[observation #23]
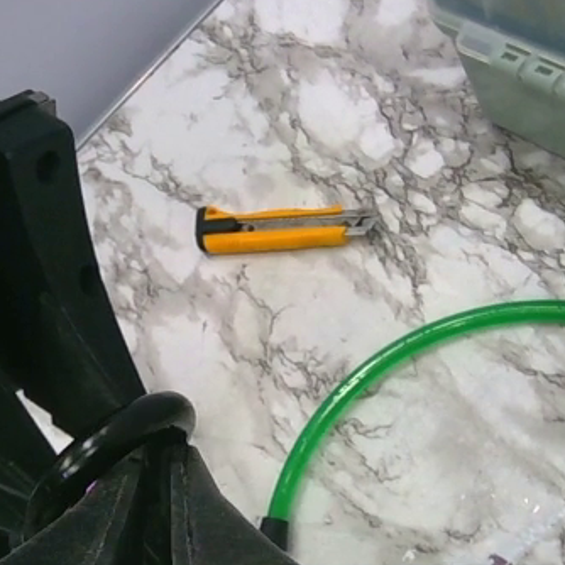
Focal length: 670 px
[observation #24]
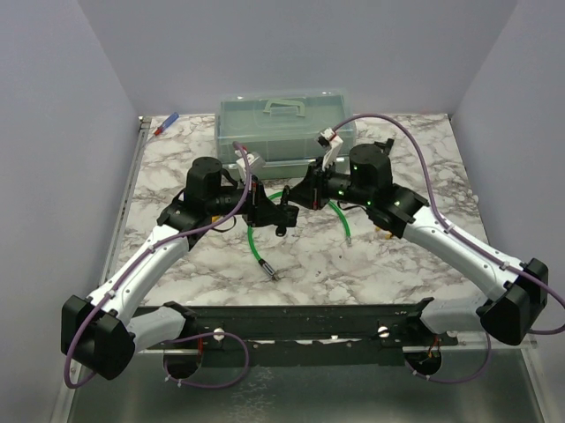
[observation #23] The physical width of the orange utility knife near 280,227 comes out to 1.2 inches.
